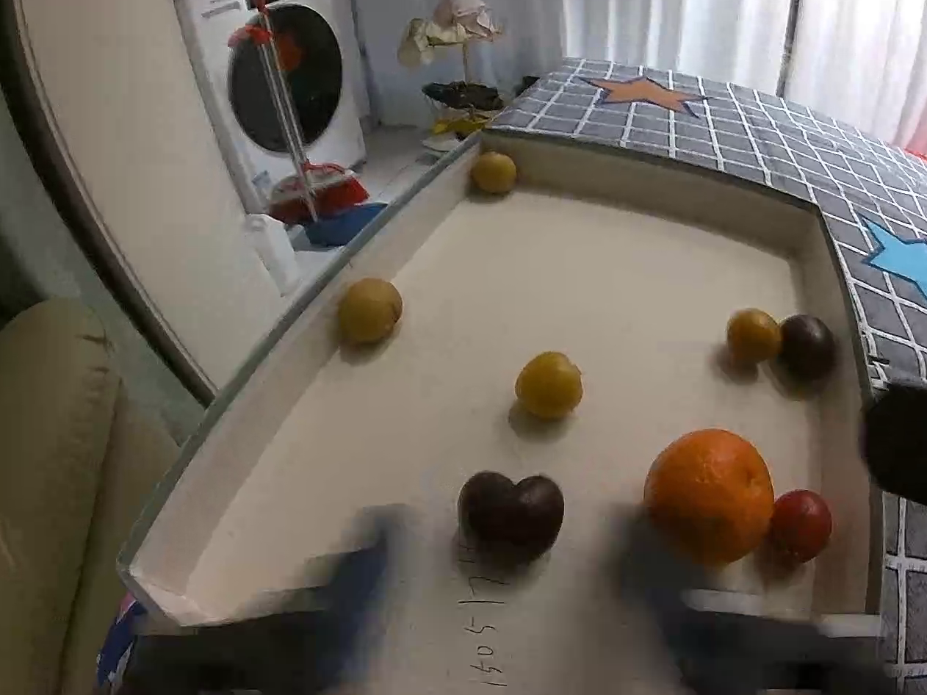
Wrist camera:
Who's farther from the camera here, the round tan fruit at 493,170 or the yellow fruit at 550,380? The round tan fruit
